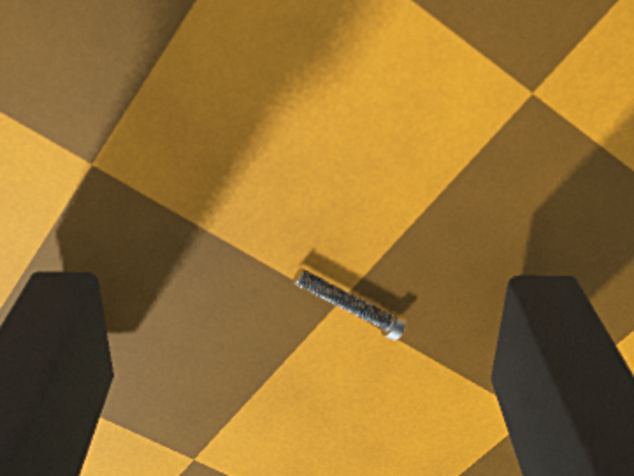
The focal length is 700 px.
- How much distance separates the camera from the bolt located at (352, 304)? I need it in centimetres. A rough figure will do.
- 12 centimetres from the camera.
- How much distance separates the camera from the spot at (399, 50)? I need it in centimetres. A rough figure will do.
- 10 centimetres from the camera.
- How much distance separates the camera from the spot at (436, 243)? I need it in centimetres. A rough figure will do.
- 11 centimetres from the camera.
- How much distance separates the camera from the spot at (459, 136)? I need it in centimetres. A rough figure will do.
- 10 centimetres from the camera.
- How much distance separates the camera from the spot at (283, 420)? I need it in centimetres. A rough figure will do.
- 13 centimetres from the camera.
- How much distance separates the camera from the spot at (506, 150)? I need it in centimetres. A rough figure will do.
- 11 centimetres from the camera.
